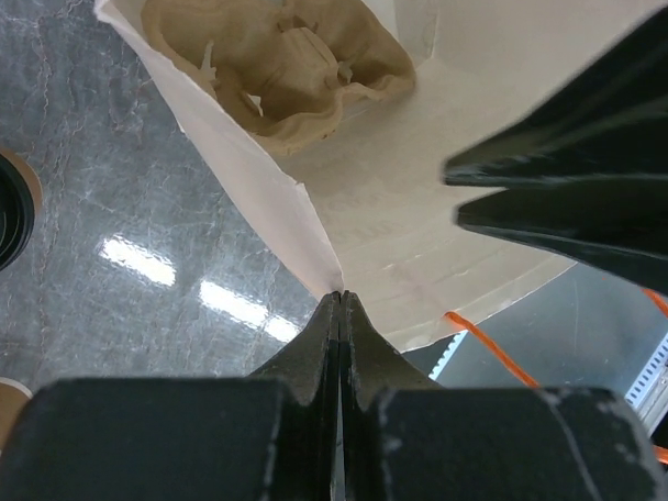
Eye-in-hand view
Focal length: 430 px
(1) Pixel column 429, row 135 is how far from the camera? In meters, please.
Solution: 0.298 m
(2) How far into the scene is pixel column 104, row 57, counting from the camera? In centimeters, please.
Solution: 31.4 cm
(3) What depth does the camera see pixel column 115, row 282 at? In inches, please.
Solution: 14.0 in
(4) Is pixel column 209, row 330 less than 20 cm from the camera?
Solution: nope
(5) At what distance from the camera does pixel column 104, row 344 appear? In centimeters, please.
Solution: 36.6 cm
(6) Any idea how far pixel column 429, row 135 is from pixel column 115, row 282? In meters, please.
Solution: 0.274 m
